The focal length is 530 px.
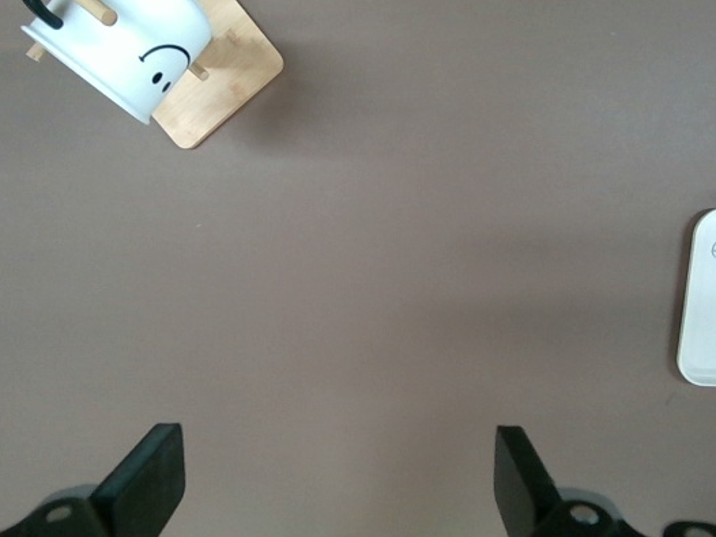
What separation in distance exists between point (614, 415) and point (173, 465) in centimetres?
65.0

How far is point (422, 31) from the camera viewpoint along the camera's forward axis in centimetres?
59.8

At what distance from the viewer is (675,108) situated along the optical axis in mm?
596

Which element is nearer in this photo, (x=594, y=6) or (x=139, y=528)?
(x=139, y=528)

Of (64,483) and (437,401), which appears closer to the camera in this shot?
(437,401)

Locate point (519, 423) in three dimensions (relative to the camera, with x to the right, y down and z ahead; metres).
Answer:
(0.206, 0.198, 0.670)

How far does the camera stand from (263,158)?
63.2 cm

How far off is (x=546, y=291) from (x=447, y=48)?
0.314 metres

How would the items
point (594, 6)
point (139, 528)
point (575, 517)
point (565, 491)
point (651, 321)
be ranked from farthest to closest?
1. point (565, 491)
2. point (651, 321)
3. point (594, 6)
4. point (139, 528)
5. point (575, 517)

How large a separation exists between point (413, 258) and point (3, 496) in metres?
0.635

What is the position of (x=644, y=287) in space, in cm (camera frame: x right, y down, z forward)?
(35.0, 2.3, 63.2)

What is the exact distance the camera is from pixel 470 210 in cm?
62.9

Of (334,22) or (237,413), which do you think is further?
(237,413)

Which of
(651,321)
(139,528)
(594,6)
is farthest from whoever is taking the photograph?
(651,321)

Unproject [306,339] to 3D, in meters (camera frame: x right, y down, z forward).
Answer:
(-0.063, 0.088, 0.666)

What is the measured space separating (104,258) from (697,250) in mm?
726

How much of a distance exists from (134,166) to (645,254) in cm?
63.0

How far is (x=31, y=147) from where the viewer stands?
645 millimetres

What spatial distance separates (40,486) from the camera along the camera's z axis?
2.361 ft

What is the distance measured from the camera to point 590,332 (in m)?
0.646

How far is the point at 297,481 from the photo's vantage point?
700mm

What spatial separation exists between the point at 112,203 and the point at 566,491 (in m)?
0.681

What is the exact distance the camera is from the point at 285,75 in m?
0.614
